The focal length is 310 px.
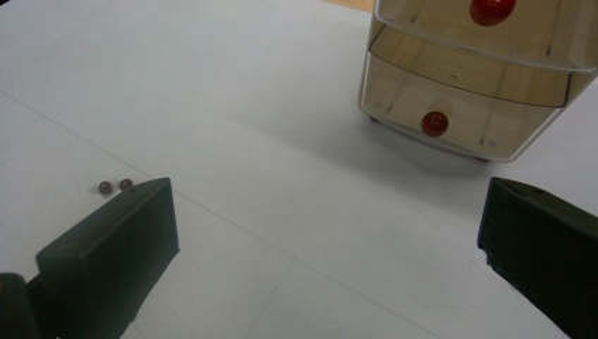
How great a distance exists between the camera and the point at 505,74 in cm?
17.3

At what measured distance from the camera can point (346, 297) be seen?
205 mm

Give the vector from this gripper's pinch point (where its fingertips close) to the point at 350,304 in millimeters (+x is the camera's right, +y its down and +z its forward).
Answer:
(26, 83, 90)

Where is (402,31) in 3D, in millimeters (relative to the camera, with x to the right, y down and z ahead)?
(63, -83, 186)

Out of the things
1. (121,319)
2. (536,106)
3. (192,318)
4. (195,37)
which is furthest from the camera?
(195,37)

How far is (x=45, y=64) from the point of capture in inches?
14.07

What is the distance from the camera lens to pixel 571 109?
0.275m

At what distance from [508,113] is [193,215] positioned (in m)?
0.231

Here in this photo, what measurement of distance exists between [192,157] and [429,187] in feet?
0.665

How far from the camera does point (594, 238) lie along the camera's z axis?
61mm

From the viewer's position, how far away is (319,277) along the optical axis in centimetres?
21.3

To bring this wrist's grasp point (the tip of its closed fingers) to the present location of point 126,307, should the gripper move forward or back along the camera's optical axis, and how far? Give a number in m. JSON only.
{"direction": "back", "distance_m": 0.046}

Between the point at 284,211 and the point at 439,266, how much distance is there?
0.387 ft

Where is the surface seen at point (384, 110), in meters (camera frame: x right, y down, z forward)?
(0.068, -0.046, 0.242)

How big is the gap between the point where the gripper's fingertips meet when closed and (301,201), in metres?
0.134

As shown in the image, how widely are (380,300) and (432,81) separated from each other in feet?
0.480

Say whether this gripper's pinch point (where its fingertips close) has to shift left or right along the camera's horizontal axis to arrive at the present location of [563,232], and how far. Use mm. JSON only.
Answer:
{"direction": "right", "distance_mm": 49}

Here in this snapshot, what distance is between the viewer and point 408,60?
7.72 inches

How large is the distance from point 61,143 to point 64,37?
0.180m

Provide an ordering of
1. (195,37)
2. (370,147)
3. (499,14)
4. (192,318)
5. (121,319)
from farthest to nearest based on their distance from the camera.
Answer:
(195,37), (370,147), (192,318), (499,14), (121,319)

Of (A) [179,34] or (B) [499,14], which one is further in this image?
(A) [179,34]

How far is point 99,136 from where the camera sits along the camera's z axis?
0.965ft

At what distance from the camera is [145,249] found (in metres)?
0.074

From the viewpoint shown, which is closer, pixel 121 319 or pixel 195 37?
pixel 121 319

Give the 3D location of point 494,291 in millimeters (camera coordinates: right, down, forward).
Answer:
(129, 81, 201)

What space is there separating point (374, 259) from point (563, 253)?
0.514 ft

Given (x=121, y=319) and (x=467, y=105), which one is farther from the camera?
(x=467, y=105)
